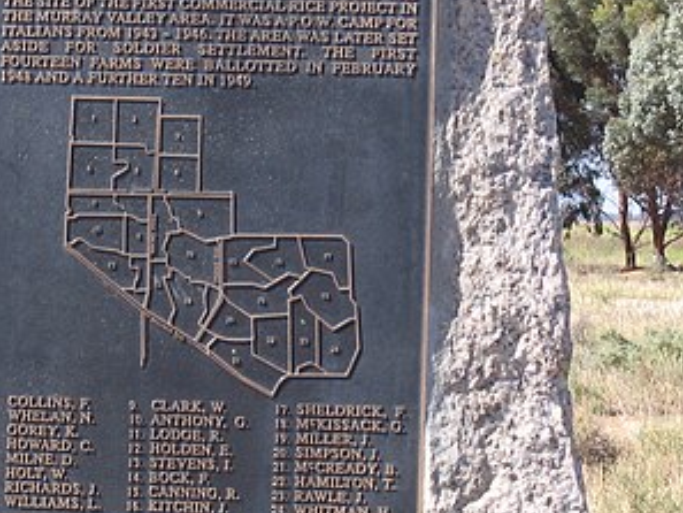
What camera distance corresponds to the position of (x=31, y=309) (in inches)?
174

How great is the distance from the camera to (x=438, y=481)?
4.32 m

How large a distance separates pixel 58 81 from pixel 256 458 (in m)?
1.21

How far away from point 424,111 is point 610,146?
2911 centimetres

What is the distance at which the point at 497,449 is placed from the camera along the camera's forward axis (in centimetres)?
432

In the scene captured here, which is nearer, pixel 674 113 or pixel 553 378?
pixel 553 378

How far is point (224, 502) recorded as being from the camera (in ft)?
14.4

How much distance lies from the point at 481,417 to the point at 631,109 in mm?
29073

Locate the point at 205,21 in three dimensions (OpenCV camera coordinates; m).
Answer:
(-0.39, -0.67, 4.49)

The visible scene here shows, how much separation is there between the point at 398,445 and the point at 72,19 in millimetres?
1525

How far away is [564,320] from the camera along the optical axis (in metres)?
4.34

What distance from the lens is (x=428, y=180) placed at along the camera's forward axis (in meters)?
4.40

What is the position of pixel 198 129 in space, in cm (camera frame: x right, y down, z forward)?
(-41, -36, 447)

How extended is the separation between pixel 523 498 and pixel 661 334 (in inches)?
387

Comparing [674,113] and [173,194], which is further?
[674,113]

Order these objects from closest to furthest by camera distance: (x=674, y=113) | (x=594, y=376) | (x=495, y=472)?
(x=495, y=472) → (x=594, y=376) → (x=674, y=113)

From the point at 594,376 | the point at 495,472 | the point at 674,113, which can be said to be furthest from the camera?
the point at 674,113

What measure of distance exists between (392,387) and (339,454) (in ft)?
0.78

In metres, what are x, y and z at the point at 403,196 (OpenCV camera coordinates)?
(0.17, -0.17, 4.41)

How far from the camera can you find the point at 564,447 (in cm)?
431

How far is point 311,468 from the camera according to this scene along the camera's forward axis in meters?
4.39

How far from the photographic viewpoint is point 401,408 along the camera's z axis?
438cm

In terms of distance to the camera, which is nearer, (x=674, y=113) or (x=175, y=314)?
(x=175, y=314)
